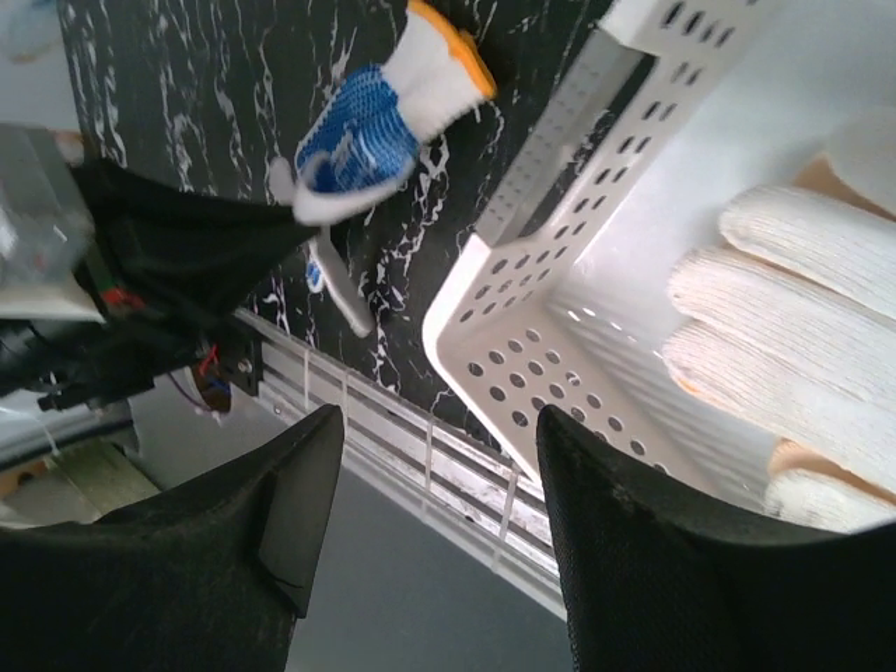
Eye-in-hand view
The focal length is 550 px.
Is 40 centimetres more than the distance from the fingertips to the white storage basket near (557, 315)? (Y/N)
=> Y
